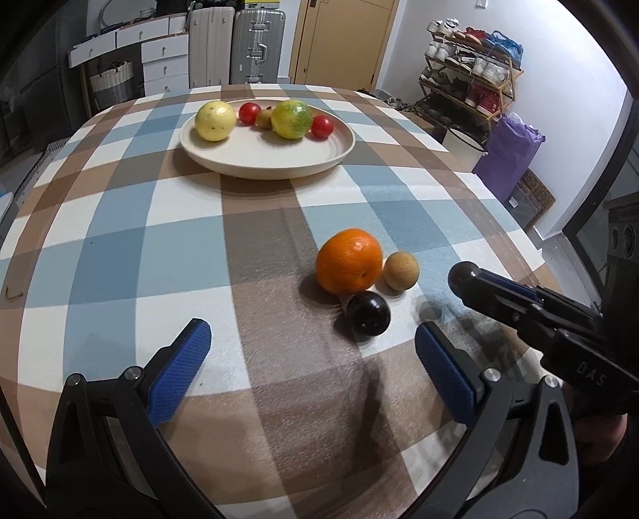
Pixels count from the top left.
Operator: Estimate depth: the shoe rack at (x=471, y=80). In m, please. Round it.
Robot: The shoe rack at (x=471, y=80) sits about 1.25 metres away.
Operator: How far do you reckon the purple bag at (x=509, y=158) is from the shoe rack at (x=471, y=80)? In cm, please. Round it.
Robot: I'd say 75 centimetres.
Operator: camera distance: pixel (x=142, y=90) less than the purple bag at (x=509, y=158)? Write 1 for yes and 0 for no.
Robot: 0
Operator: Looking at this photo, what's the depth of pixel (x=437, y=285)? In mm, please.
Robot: The camera is 210 millimetres from pixel (x=437, y=285).
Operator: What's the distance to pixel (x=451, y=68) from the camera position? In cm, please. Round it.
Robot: About 128 centimetres.
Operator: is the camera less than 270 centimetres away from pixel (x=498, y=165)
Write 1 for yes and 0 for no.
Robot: 1
